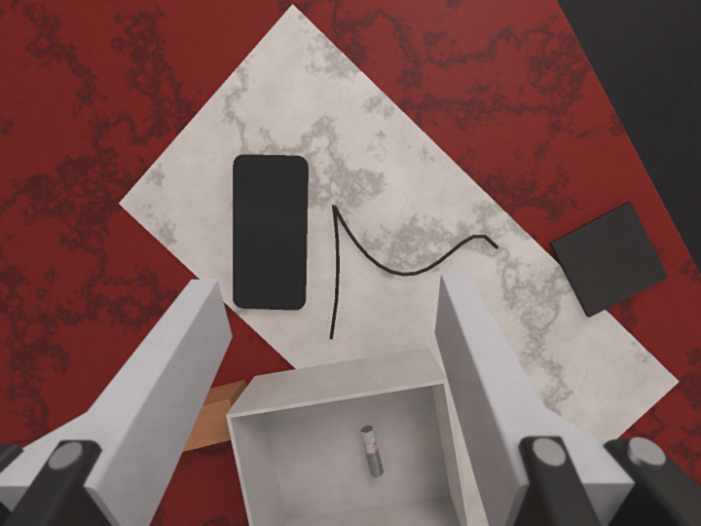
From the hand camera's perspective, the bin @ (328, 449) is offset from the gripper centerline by 306 millimetres down.
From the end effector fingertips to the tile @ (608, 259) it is 371 millimetres.
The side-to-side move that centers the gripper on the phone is 80 millimetres left.
